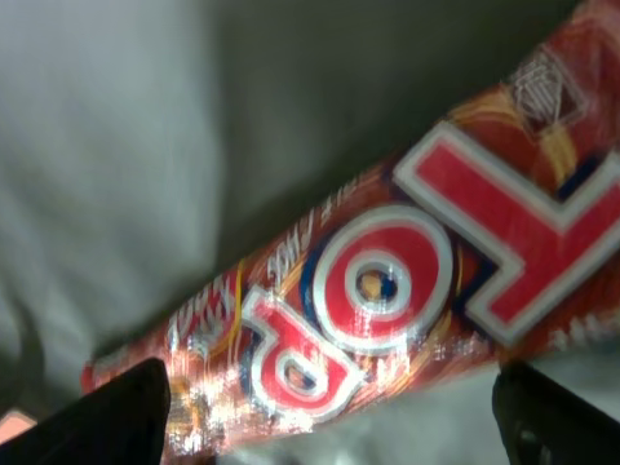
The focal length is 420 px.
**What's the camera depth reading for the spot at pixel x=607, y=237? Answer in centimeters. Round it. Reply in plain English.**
The distance between the lens and the spot at pixel x=607, y=237 is 6 cm.

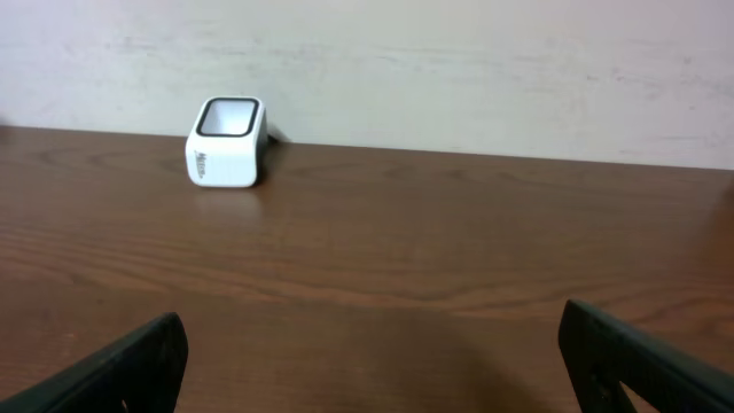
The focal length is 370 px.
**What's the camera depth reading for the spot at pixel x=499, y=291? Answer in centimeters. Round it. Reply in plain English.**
The distance between the lens and the spot at pixel x=499, y=291 is 34 cm.

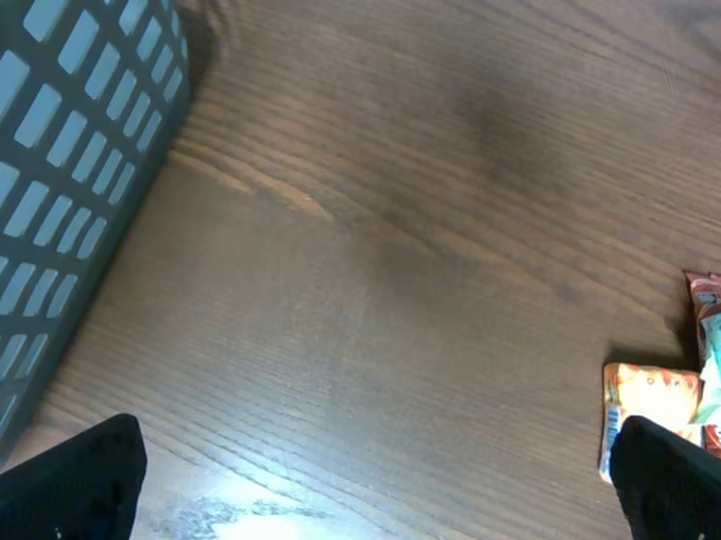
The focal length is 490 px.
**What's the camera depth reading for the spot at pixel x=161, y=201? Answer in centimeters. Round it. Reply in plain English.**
The distance between the lens and the spot at pixel x=161, y=201 is 35 cm.

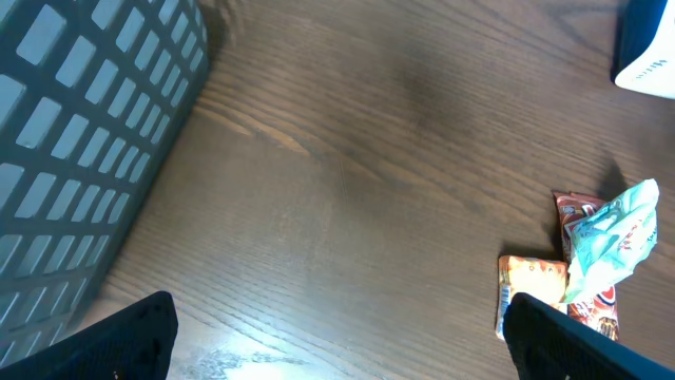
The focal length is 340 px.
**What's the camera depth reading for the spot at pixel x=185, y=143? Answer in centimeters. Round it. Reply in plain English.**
The distance between the lens and the spot at pixel x=185, y=143 is 34 cm.

